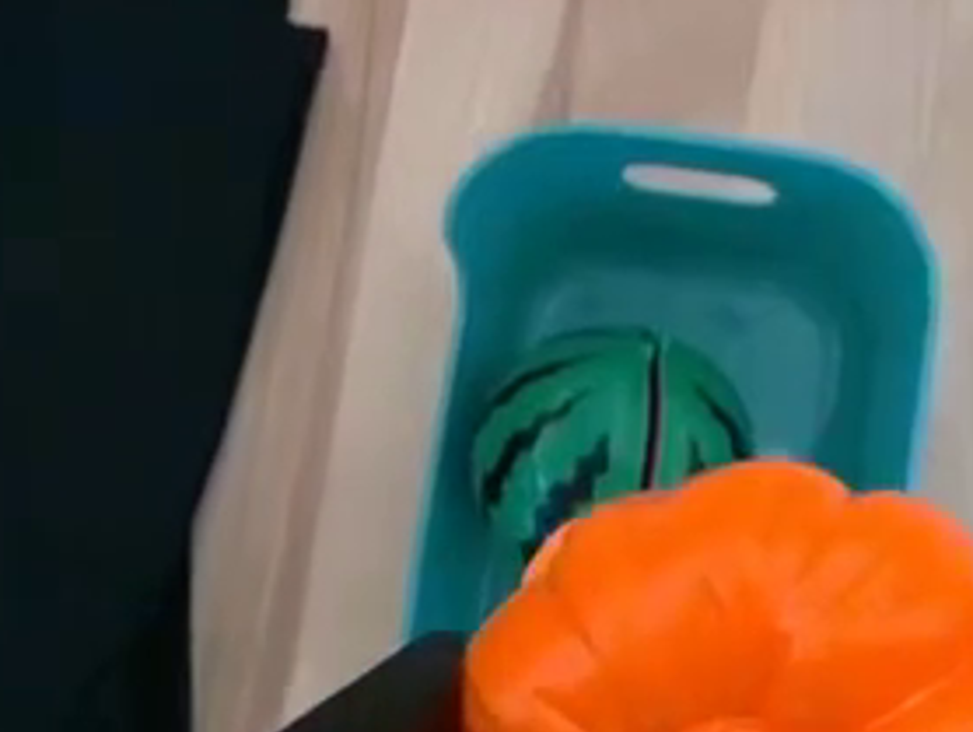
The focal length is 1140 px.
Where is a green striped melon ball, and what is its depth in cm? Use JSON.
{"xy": [614, 418], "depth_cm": 22.5}
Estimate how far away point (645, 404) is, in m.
0.226
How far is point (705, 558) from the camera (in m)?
0.083
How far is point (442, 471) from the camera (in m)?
0.252
